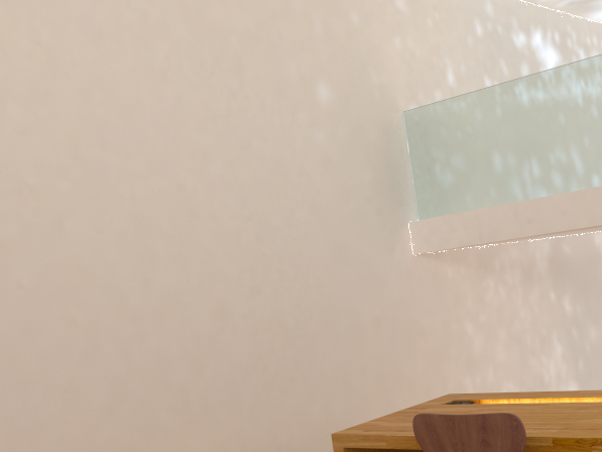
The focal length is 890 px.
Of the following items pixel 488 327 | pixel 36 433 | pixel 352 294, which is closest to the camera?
pixel 36 433

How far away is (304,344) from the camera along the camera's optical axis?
16.9ft

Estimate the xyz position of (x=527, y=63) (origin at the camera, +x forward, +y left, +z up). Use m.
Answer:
(7.70, -1.95, 1.40)

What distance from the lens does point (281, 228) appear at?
17.0 ft

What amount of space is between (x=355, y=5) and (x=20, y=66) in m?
2.63

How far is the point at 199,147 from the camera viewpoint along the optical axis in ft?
15.8

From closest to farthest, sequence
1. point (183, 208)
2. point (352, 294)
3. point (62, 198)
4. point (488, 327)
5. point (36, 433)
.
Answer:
point (36, 433) < point (62, 198) < point (183, 208) < point (352, 294) < point (488, 327)

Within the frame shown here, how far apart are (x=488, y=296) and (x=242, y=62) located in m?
2.76

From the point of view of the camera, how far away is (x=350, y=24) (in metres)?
5.94

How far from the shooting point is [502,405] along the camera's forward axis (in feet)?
10.6

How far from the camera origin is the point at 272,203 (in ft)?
16.9

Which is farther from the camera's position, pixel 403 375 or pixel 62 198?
pixel 403 375

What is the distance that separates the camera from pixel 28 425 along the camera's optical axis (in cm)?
384

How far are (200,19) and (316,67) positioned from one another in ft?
3.09

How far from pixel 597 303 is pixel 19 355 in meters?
5.70

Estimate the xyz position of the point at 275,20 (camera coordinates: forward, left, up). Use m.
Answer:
(5.40, 0.15, 1.23)

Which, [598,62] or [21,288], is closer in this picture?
[21,288]

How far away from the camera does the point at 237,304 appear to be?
483 cm

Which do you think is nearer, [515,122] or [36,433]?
[36,433]

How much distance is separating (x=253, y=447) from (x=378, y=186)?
6.56 feet

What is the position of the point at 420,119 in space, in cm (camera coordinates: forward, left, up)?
(611, -82, 72)

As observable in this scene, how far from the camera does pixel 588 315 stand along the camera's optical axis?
7859 millimetres

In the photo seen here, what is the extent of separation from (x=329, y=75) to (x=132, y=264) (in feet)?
6.63
